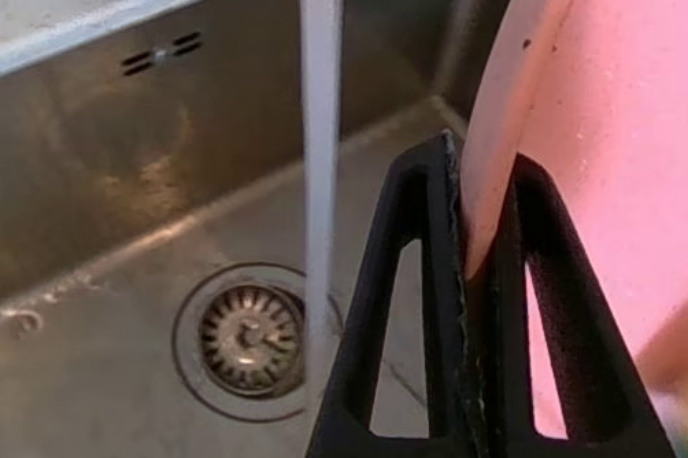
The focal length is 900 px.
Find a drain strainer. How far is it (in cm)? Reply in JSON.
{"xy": [237, 325], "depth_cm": 65.8}
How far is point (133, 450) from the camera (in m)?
0.604
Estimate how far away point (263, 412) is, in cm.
62.9
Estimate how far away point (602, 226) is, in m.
0.156
